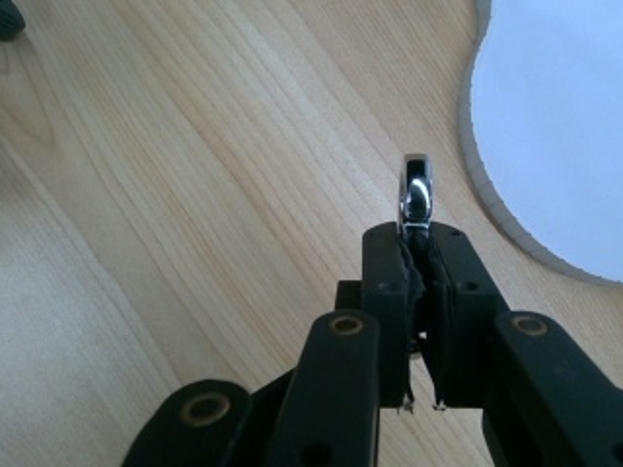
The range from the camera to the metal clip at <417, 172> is 9.8 cm.
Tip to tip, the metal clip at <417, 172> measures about 1.8 cm.
